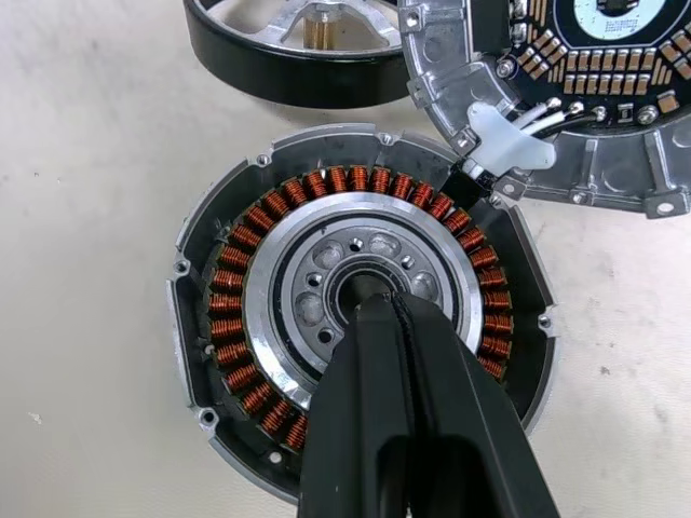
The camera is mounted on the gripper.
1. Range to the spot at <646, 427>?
12.8cm
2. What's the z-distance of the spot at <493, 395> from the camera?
6.3cm
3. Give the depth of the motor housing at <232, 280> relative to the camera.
10.6cm
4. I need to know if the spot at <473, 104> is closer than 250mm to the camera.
yes
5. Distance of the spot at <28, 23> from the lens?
14.9cm
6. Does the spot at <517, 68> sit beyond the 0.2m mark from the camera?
no
